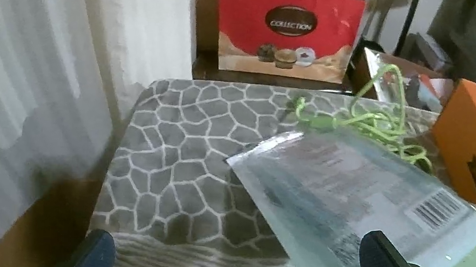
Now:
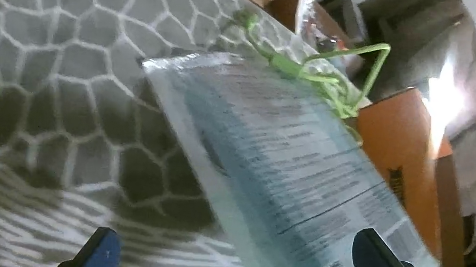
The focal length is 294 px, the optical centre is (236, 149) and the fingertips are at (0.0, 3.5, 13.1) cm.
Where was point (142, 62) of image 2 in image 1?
[226, 160]
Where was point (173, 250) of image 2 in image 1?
out of view
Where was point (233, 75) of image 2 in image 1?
[288, 147]
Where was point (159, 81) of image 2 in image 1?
[238, 168]
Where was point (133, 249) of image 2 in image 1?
out of view
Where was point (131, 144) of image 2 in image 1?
[229, 210]
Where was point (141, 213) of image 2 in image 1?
[242, 250]
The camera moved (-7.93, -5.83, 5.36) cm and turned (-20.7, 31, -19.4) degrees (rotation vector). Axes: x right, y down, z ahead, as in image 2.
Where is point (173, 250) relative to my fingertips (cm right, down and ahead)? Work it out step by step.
In image 1: out of view, so can't triangulate
Depth: about 16.2 cm
Right of the camera: about -3.7 cm
Down from the camera: about 5.9 cm
Offset = (right, down, depth) - fingertips = (-3.7, 5.9, 16.2) - (0.0, 3.5, 13.1) = (-3.7, 2.4, 3.1) cm
Is that point where the fingertips would close? no
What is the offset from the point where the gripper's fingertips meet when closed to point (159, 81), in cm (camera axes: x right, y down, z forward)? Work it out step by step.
In image 1: (238, 168)
Lens distortion: small
Corrected for the turn = (238, 168) rotated by (20.7, -31, 19.4) degrees = (72, 20)
Shift in x = 72 - 159 = -87 px
Pixels from centre = 72 - 236 = -164 px
Depth = (focal length * move right - pixels from centre * move ahead) / shift = (294 * (-7.93) - (-164) * 5.36) / (-87) = (-2331.42 - (-879.04)) / (-87) = -1452.38 / (-87) = 16.7 cm
Right of the camera: about -4.6 cm
Down from the camera: about -4.0 cm
Offset = (right, down, depth) - fingertips = (-4.6, -4.0, 16.7) - (0.0, 3.5, 13.1) = (-4.6, -7.5, 3.6) cm
Is that point where the fingertips would close? no
